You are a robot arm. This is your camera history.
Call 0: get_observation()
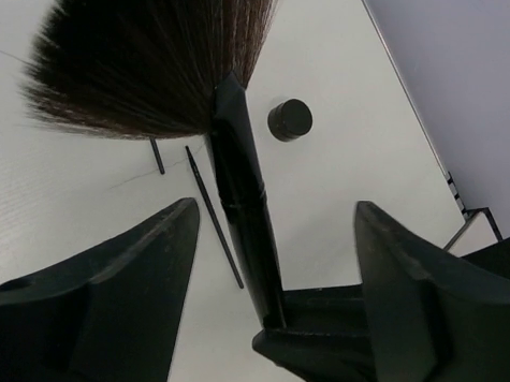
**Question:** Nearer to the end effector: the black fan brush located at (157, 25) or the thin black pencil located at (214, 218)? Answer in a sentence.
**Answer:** The answer is the black fan brush.

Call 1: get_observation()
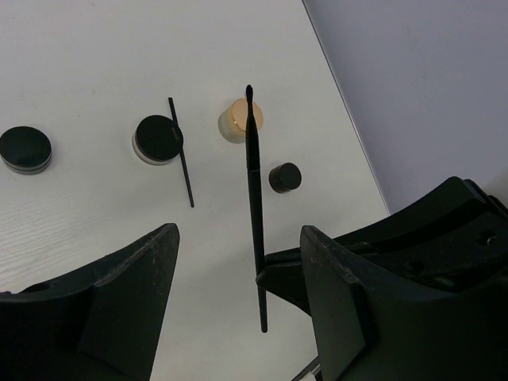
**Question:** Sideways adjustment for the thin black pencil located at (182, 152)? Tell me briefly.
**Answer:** Just about 9.3 cm left.

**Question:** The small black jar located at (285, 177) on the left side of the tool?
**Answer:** no

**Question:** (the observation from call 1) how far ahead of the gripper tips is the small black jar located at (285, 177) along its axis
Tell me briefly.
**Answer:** The small black jar located at (285, 177): 25.3 cm.

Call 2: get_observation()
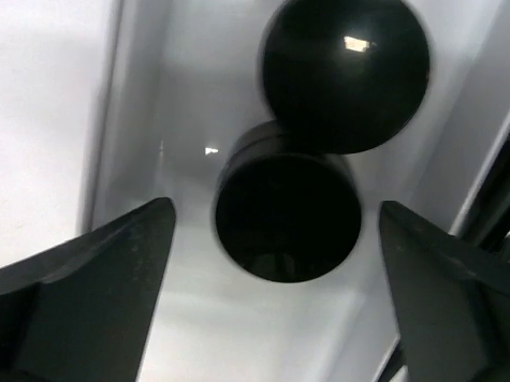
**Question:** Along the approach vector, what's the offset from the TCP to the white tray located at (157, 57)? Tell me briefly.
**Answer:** Around 2.9 cm forward.

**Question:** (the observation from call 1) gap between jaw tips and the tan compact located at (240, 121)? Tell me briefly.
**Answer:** Looks like 32.3 cm.

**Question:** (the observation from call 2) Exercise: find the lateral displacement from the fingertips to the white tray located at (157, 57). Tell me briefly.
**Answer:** Best guess: 3.8 cm left.

